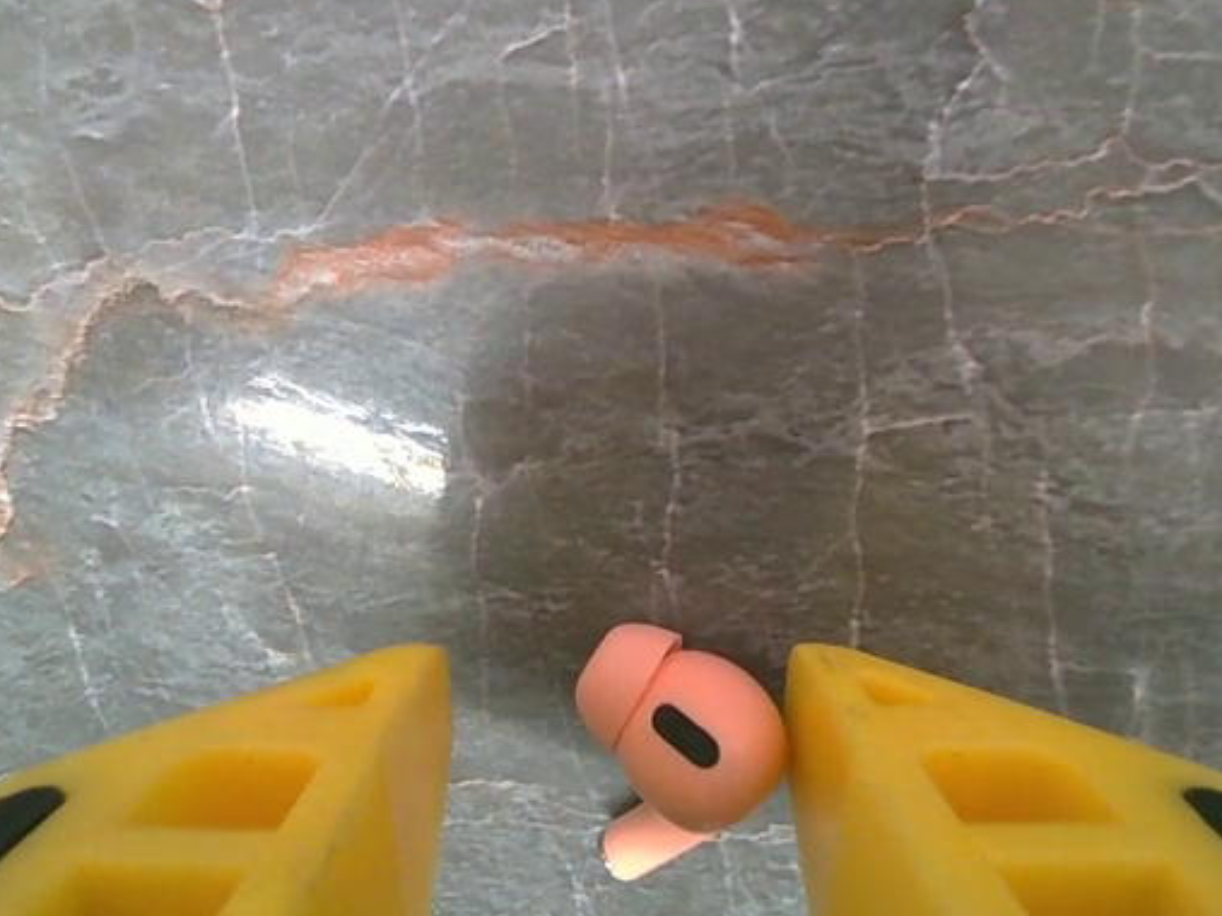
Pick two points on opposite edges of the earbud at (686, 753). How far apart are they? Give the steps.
Actual size: about 2.0 cm
Opposite edges: (665, 630), (701, 839)
Apparent size = sqrt((701 - 665)^2 + (839 - 630)^2) = 212 px
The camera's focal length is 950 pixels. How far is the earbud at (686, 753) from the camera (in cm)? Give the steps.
Distance from the camera = focal length * actual size / apparent size = 950 * 2.0 / 212 = 9.0 cm
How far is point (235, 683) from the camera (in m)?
0.111
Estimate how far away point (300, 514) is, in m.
0.104
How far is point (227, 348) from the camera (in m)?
0.101
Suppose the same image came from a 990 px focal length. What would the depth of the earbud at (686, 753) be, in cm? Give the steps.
Distance from the camera = focal length * actual size / apparent size = 990 * 2.0 / 212 = 9.3 cm
